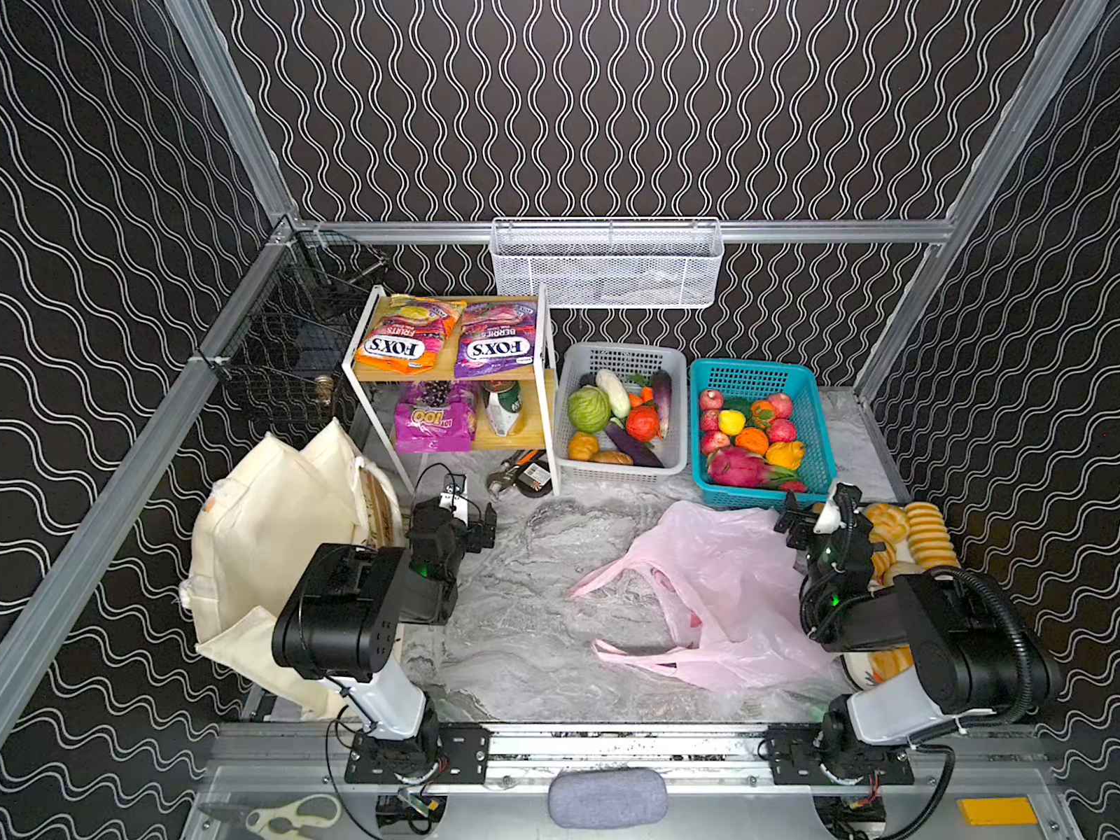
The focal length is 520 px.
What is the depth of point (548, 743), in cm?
77.7
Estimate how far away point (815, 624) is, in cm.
72.1
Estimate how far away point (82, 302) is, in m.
0.557
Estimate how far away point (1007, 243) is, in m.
0.838
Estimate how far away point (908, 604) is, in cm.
52.1
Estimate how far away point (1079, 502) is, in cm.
69.6
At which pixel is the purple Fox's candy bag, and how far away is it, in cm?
(493, 336), 79.6 cm
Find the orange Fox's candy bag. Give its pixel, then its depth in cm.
(407, 338), 79.4 cm
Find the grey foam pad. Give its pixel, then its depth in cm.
(601, 797), 70.2 cm
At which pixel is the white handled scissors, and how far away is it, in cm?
(321, 810), 71.4 cm
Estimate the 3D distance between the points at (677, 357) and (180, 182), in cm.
88.8
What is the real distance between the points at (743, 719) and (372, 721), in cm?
53.3
